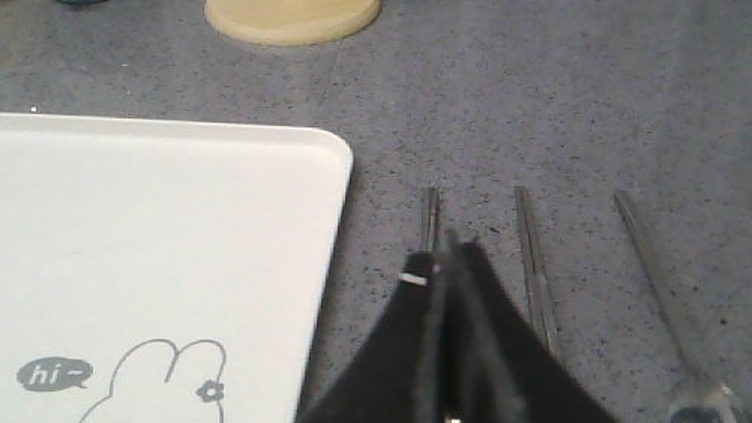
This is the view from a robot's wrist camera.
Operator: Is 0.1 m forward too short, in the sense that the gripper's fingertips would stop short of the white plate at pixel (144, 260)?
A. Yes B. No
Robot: A
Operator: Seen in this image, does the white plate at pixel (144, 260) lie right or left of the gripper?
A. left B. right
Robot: A
